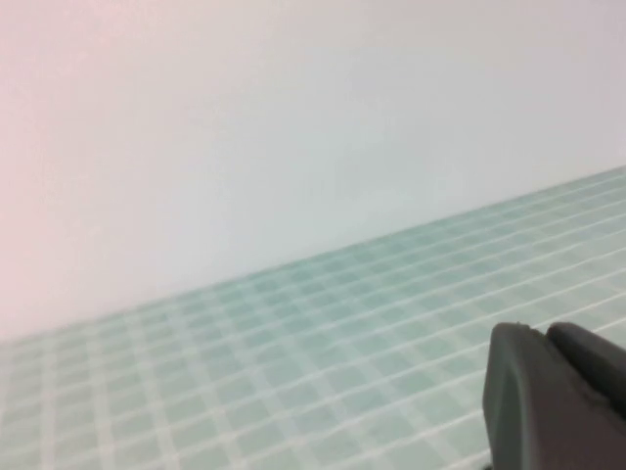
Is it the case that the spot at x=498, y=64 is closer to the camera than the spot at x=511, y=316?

Nope.

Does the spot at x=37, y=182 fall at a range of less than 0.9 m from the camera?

Yep.

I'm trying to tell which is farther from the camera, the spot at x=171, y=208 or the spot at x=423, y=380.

The spot at x=171, y=208.

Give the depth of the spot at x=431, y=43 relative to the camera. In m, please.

Roughly 0.748 m.

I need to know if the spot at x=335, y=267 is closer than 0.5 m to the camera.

Nope.

